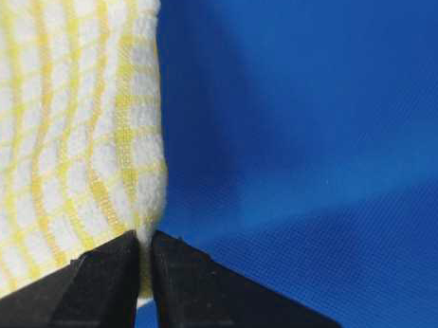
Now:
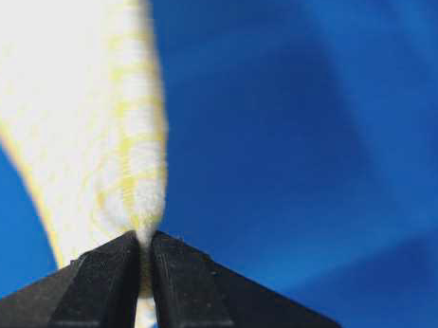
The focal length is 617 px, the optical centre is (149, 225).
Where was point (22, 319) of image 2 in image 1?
on the gripper
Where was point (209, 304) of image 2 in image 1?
on the gripper
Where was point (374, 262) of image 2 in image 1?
out of view
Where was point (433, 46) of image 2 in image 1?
out of view
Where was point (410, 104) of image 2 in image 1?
out of view
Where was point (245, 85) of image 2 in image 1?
out of view
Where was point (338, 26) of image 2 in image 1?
out of view
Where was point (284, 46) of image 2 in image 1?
out of view
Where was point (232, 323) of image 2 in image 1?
on the gripper
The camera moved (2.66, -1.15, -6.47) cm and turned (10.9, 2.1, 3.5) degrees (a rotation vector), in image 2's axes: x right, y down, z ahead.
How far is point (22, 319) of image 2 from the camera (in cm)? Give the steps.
Match in image 1: it moves with the camera, so can't triangulate
Depth by eye ≈ 8.7 cm
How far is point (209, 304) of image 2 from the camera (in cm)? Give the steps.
Match in image 1: it moves with the camera, so can't triangulate
Depth by eye ≈ 9.5 cm
